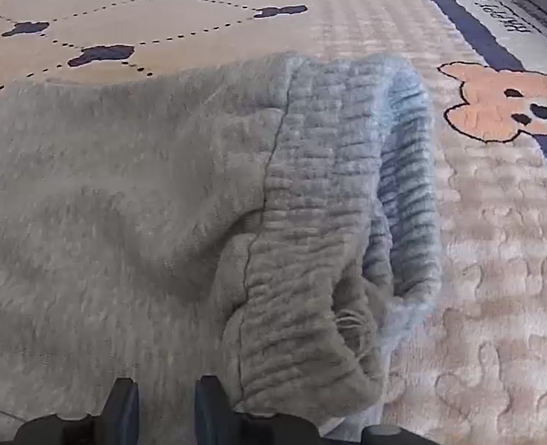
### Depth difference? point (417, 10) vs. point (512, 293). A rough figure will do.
approx. 34 cm

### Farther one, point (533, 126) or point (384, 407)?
point (533, 126)

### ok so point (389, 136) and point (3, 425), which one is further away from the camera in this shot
point (389, 136)

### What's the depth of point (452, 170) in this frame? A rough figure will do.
approx. 29 cm

